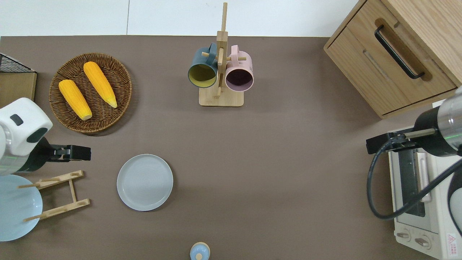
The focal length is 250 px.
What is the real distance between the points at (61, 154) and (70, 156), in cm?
1.9
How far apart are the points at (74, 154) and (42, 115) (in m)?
0.111
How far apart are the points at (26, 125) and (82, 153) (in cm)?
13.4
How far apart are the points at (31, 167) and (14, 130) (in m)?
0.086
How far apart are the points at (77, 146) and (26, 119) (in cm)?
11.6
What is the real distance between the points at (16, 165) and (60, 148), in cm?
9.3
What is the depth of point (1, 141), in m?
0.359
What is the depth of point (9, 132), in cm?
37.6
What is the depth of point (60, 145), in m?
0.504
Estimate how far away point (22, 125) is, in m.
0.387
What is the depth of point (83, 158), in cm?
51.0
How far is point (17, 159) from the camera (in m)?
0.390
